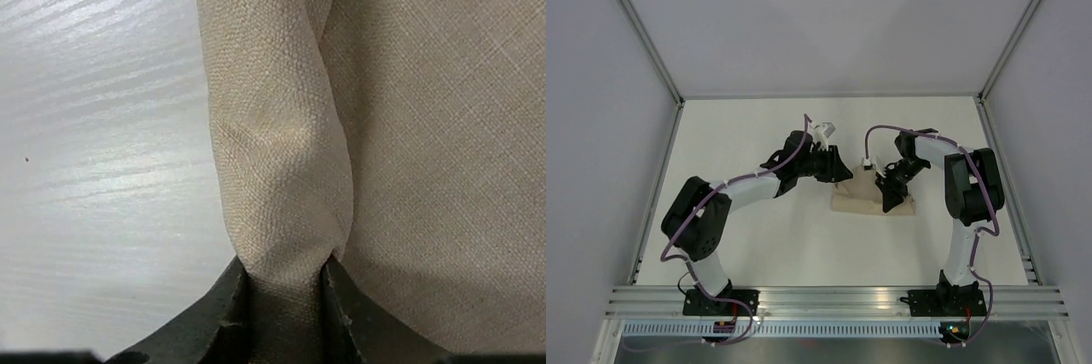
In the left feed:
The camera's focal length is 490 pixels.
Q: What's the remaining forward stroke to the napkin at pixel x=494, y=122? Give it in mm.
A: 12
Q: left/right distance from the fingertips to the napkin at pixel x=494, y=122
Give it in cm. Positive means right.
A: 5.3
